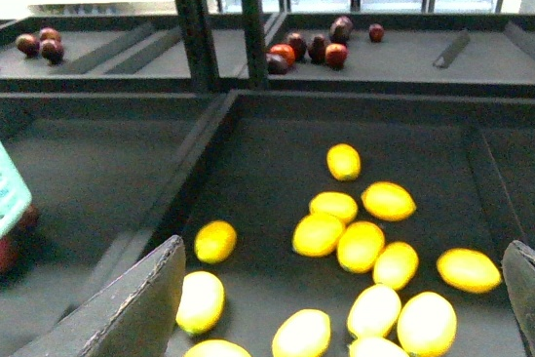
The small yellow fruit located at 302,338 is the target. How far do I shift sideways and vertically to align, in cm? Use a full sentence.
Aiming the tool tip at the small yellow fruit located at 302,338 without moving forward requires 2.0 cm left and 33.7 cm down.

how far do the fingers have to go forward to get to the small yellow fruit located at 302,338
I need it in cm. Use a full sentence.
Moving straight along its axis, the tool tip reaches the level of the small yellow fruit located at 302,338 after 21.8 cm.

